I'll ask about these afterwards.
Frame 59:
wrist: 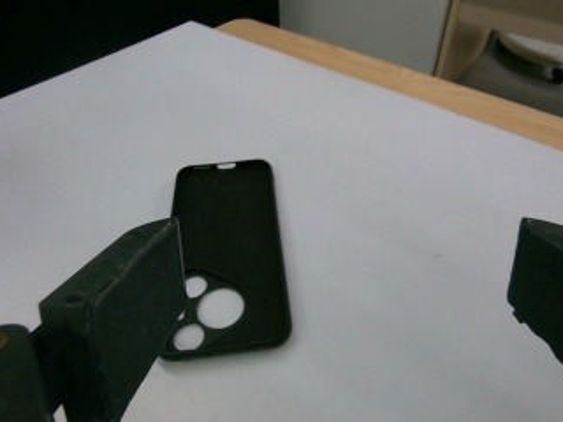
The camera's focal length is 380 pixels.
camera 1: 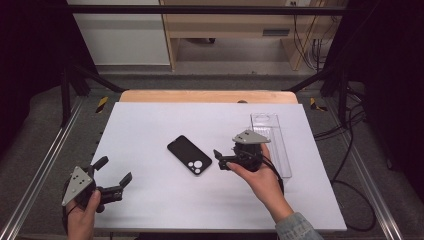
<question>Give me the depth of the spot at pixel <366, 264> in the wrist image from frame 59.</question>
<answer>Along the camera's viewing axis, the spot at pixel <366, 264> in the wrist image from frame 59 is 25.7 cm out.</answer>
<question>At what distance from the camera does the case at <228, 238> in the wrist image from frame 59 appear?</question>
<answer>The estimated depth of the case at <228, 238> in the wrist image from frame 59 from the camera is 28.1 cm.</answer>
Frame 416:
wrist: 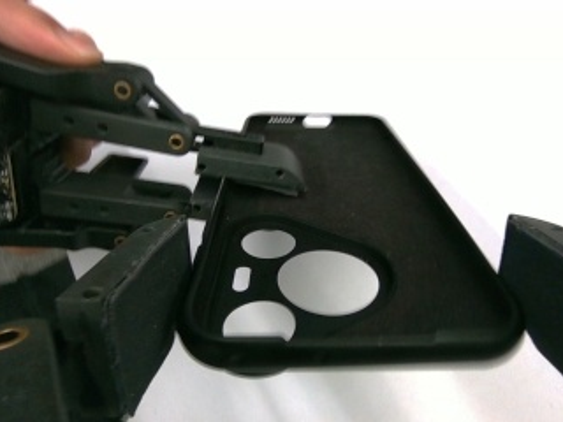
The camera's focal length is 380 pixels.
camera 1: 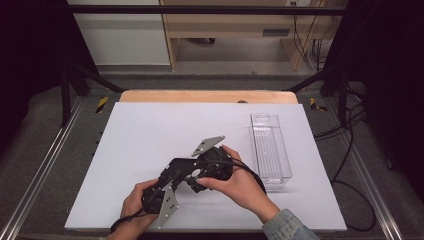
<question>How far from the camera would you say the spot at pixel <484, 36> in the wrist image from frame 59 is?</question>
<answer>The camera is separated from the spot at pixel <484, 36> in the wrist image from frame 59 by 164.1 cm.</answer>
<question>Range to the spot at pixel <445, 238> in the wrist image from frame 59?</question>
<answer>The camera sees the spot at pixel <445, 238> in the wrist image from frame 59 at a depth of 26.8 cm.</answer>
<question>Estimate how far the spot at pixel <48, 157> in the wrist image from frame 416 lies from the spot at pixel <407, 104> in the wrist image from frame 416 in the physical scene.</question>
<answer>A straight line from the spot at pixel <407, 104> in the wrist image from frame 416 to the spot at pixel <48, 157> in the wrist image from frame 416 would be 23.0 cm long.</answer>
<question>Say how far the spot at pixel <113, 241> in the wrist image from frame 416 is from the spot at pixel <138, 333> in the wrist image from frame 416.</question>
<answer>The 3D distance between the spot at pixel <113, 241> in the wrist image from frame 416 and the spot at pixel <138, 333> in the wrist image from frame 416 comes to 9.4 cm.</answer>
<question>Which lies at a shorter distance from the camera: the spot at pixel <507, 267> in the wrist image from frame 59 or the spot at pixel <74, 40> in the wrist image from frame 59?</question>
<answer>Between the spot at pixel <507, 267> in the wrist image from frame 59 and the spot at pixel <74, 40> in the wrist image from frame 59, the one that comes first in depth is the spot at pixel <507, 267> in the wrist image from frame 59.</answer>
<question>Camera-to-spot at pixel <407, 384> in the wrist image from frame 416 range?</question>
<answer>Along the camera's viewing axis, the spot at pixel <407, 384> in the wrist image from frame 416 is 20.1 cm out.</answer>
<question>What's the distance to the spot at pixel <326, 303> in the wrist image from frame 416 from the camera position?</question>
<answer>The spot at pixel <326, 303> in the wrist image from frame 416 is at a depth of 22.3 cm.</answer>
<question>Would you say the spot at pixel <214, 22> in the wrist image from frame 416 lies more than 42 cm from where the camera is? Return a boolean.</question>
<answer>False</answer>
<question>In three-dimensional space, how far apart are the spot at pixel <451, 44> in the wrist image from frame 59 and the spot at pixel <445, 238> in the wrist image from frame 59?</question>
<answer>Taking depth into account, the spot at pixel <451, 44> in the wrist image from frame 59 and the spot at pixel <445, 238> in the wrist image from frame 59 are 134.6 cm apart.</answer>
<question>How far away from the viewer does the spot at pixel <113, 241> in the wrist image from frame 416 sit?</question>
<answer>From where the picture was taken, the spot at pixel <113, 241> in the wrist image from frame 416 is about 15.2 cm away.</answer>
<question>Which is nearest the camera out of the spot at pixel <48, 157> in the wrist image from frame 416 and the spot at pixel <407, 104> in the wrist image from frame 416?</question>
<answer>Between the spot at pixel <48, 157> in the wrist image from frame 416 and the spot at pixel <407, 104> in the wrist image from frame 416, the lens is nearest to the spot at pixel <48, 157> in the wrist image from frame 416.</answer>
